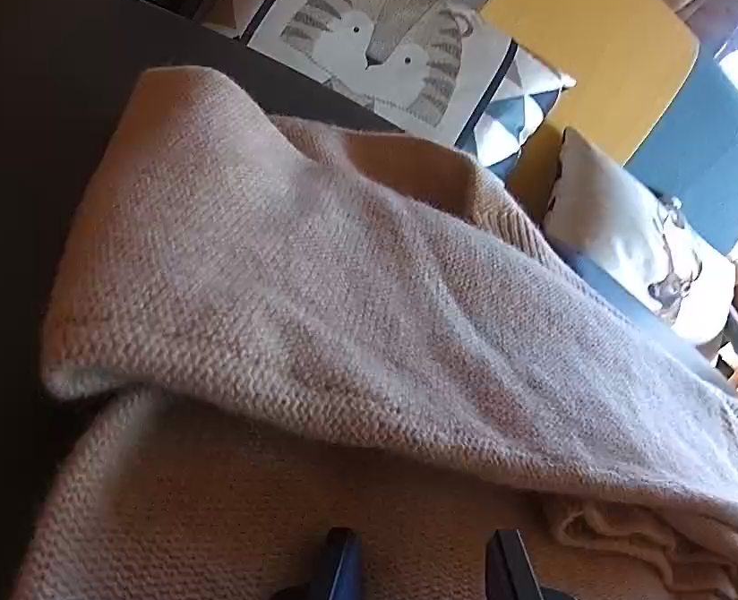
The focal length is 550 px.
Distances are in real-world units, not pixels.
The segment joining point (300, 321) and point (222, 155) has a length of 6.5cm.
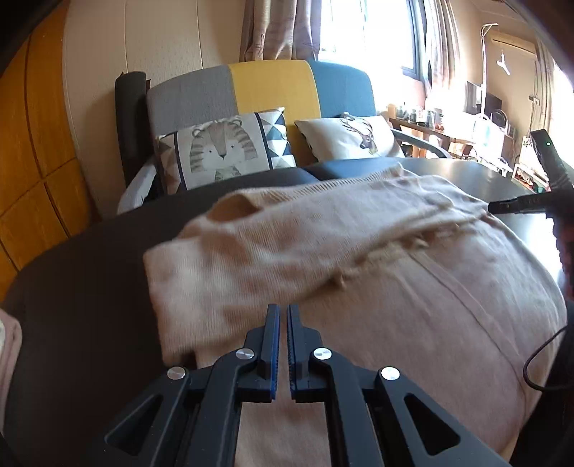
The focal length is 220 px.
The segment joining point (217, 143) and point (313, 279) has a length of 71.3cm.
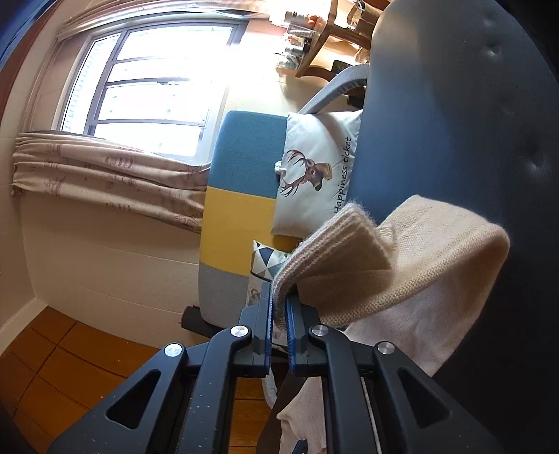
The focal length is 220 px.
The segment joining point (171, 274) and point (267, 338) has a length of 135.3cm.
